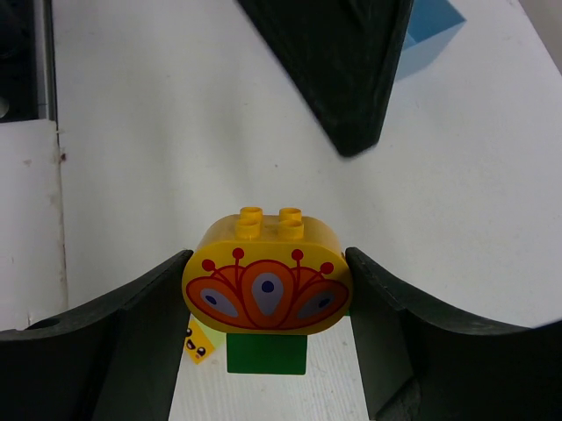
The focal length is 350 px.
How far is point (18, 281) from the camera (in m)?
0.297
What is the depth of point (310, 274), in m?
0.123
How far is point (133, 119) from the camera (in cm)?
36.9
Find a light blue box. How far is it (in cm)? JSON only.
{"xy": [435, 21], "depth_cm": 44.5}
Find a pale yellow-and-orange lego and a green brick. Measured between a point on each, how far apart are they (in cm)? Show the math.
Pale yellow-and-orange lego: pixel (264, 274), depth ≈ 12.2 cm
Green brick: pixel (252, 354), depth ≈ 13.7 cm
Difference in the image plane ≈ 3.5 cm
Depth difference = 13.7 - 12.2 = 1.5 cm
Total distance = √(difference in the image plane² + depth difference²) = √(3.5² + 1.5²) = 3.8 cm
